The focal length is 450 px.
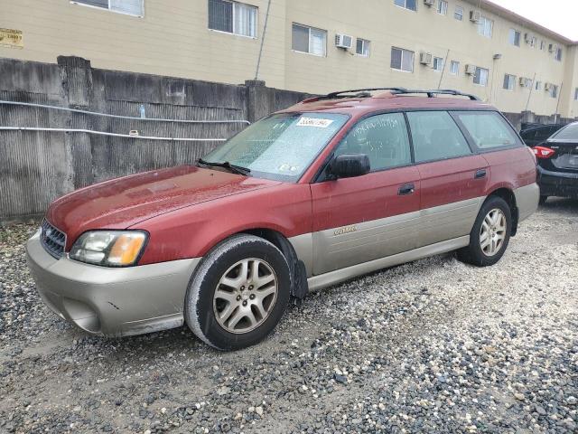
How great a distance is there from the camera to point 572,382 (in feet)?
8.52

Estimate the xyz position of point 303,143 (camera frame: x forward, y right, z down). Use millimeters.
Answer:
(3475, 116, -572)

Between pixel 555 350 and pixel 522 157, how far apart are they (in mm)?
2461

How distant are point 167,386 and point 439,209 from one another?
105 inches

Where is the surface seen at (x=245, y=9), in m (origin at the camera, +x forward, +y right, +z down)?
(12.16, -1.19, -5.63)

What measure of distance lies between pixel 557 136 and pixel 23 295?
773 centimetres

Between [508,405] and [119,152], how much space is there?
225 inches

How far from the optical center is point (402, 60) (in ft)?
58.1

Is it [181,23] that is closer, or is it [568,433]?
[568,433]

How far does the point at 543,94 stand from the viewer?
27516mm

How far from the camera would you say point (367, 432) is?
2.20 m

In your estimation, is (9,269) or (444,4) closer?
(9,269)

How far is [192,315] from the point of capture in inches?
105

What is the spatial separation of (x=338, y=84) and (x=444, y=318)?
13232 millimetres

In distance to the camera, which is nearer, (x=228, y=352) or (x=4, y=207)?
(x=228, y=352)

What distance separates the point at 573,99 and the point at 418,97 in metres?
31.5

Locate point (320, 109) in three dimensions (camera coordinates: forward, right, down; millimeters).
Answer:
(3840, 267, -918)

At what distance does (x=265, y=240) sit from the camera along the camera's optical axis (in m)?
2.95

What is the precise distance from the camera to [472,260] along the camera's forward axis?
448 cm

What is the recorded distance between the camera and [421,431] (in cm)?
220

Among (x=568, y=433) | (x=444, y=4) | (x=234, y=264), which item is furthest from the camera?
(x=444, y=4)

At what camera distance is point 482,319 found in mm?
3389

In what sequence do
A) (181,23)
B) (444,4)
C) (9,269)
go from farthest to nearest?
(444,4) > (181,23) > (9,269)
